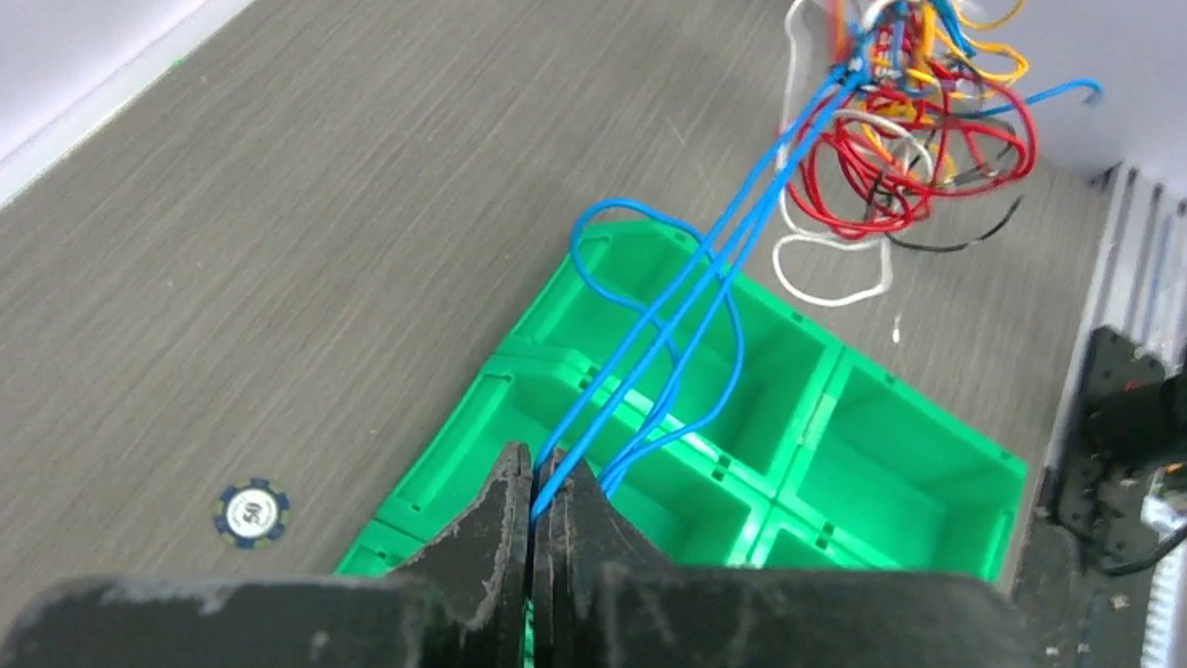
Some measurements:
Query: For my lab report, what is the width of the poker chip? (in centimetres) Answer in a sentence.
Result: The poker chip is roughly 4 centimeters across.
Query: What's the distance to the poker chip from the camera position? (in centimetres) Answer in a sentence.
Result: The picture puts the poker chip at a depth of 40 centimeters.
